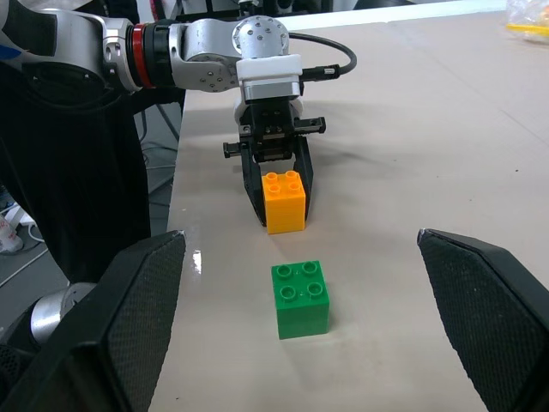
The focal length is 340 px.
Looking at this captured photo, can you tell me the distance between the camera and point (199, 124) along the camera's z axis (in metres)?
0.417

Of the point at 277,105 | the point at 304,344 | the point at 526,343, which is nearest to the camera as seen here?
the point at 526,343

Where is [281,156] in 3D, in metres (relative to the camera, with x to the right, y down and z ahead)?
(0.010, -0.045, 0.308)

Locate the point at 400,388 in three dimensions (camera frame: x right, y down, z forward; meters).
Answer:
(0.070, 0.099, 0.182)

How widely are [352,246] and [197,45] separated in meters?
0.222

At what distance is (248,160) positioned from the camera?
291 millimetres

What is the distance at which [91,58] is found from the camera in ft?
0.985

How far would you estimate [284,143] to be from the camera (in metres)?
0.297

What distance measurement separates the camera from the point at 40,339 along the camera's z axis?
1.203ft

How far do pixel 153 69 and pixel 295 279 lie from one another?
0.801 feet

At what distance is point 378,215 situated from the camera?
0.280 m

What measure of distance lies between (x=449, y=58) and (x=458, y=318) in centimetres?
56.1

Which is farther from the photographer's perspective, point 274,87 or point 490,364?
point 274,87

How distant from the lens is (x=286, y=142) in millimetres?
296

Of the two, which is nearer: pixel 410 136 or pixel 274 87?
pixel 274 87

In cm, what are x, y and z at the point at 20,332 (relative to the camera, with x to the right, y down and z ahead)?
(-27.5, 13.9, 36.9)

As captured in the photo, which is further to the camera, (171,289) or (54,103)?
(54,103)

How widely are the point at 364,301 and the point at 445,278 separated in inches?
5.66

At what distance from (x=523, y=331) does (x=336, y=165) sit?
0.922ft

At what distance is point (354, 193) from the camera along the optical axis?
0.992ft

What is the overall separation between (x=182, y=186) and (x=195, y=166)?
32mm

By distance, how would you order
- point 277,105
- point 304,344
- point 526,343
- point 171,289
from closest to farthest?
point 526,343
point 171,289
point 304,344
point 277,105

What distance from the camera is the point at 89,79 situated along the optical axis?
0.308 metres
